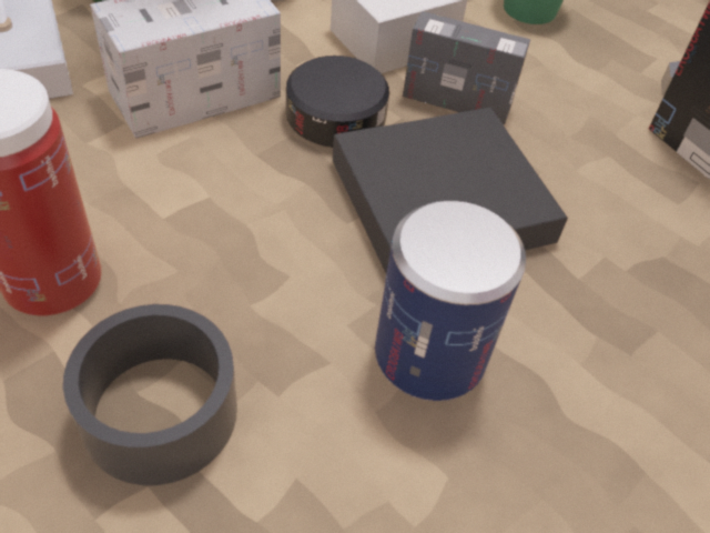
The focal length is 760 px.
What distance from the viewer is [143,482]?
0.427m

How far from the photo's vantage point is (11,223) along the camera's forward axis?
424 mm

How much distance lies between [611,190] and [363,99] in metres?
0.213

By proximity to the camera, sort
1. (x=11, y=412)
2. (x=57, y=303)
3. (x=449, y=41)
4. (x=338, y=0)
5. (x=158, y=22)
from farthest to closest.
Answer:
(x=338, y=0)
(x=449, y=41)
(x=158, y=22)
(x=57, y=303)
(x=11, y=412)

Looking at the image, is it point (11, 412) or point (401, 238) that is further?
point (11, 412)

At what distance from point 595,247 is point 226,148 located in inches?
11.71

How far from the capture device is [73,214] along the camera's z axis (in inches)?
17.79

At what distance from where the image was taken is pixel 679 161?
64.4 cm

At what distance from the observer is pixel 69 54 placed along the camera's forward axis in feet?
2.209

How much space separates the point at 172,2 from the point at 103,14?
0.174 feet

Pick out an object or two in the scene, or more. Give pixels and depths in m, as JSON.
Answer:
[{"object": "box", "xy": [463, 66], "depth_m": 0.627}, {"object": "can", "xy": [335, 98], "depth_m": 0.607}]

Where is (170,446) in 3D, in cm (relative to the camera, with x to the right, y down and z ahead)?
(-9.7, 9.5, 40.1)

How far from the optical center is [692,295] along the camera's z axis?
0.550 meters

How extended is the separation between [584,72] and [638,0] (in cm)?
15.8

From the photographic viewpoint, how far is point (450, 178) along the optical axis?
0.568 metres

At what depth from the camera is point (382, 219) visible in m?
0.535

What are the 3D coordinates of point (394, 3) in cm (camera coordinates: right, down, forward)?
(3.4, -22.8, 66.3)

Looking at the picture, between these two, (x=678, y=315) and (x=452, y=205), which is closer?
(x=452, y=205)
